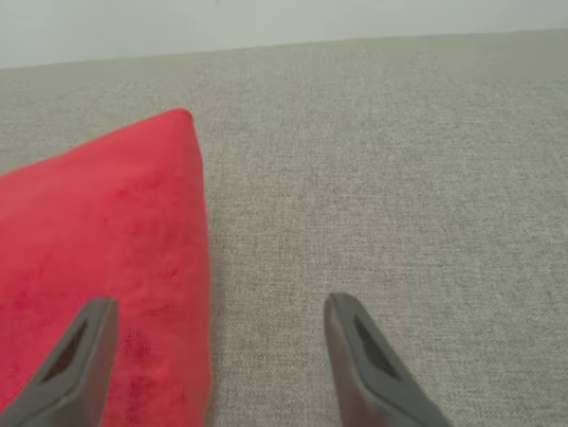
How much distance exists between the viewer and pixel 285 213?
0.207 m

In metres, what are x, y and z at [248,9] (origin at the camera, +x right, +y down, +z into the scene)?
(-0.035, -0.195, 0.533)

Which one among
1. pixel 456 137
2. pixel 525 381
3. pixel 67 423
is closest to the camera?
pixel 67 423

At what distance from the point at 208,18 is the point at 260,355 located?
455 millimetres

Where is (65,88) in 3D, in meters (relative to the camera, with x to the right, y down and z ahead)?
(-0.139, -0.079, 0.335)

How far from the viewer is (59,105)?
0.309 meters

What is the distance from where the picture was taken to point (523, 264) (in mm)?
178

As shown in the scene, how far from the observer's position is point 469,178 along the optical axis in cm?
21.8

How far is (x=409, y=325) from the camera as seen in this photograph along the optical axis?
0.160 metres

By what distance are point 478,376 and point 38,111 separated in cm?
27.5

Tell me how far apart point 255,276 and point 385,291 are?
0.146 feet

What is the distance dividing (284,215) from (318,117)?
8.1 cm

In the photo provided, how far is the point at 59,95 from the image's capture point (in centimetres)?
32.2

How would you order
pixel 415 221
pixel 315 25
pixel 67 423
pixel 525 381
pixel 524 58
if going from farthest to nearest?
1. pixel 315 25
2. pixel 524 58
3. pixel 415 221
4. pixel 525 381
5. pixel 67 423

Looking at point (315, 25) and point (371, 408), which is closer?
point (371, 408)

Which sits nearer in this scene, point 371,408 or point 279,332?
point 371,408

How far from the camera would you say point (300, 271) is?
0.181 metres

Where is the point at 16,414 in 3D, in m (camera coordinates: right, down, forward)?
(-0.041, 0.030, 0.072)

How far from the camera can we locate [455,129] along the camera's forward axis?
250 millimetres

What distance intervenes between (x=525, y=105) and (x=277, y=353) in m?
0.185

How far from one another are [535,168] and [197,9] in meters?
0.408

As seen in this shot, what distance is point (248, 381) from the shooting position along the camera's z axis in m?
0.147

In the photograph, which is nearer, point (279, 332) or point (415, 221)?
point (279, 332)
